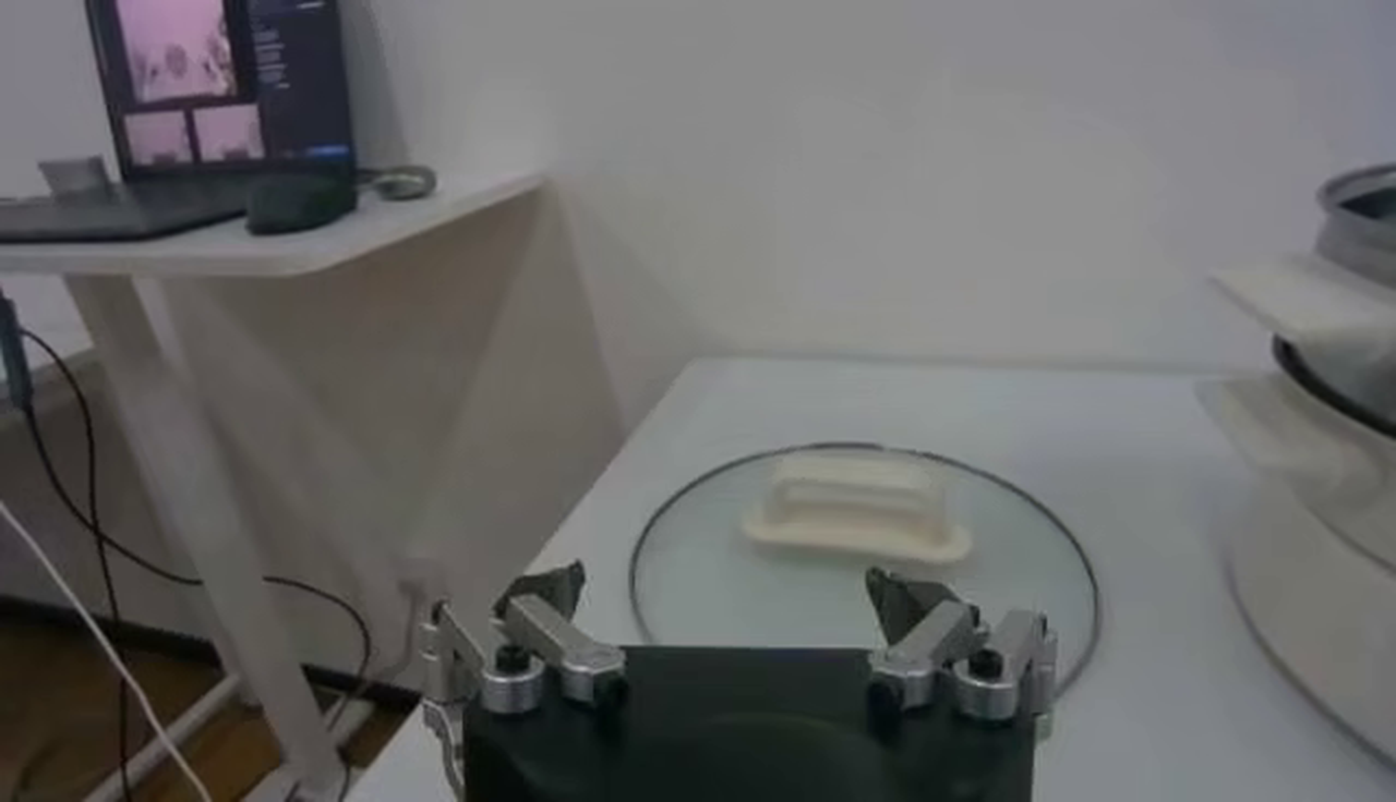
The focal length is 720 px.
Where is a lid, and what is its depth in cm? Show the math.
Position in the image: (729, 589)
Endpoints: (645, 532), (1094, 578)
Size in pixels = sqrt((1094 - 645)**2 + (578 - 532)**2) = 451 px
Physical size ~ 28.3 cm
Distance from the camera = focal length * physical size / size in pixels = 720 * 28.3 / 451 = 45.2 cm
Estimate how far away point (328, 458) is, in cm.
106.1
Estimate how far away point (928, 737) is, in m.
0.140
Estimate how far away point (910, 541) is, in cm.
42.3
